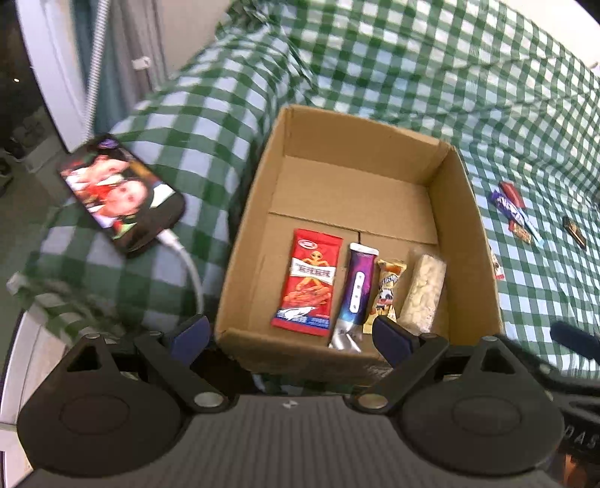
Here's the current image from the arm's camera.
Between the point at (379, 60) and the point at (335, 187), the one lying at greater depth is the point at (379, 60).
In camera coordinates, the point at (275, 436) has a depth of five centimetres.
In this photo, of the point at (395, 272) and the point at (353, 110), the one closer to the camera is the point at (395, 272).
In terms of distance to the camera, between the point at (528, 193) and the point at (142, 263) the larger belongs to the point at (528, 193).
Measured point to point, the point at (379, 60) and the point at (353, 110) are fourteen centimetres apart.
Going straight from the point at (528, 193) to the point at (275, 436) covers eighty-one centimetres.
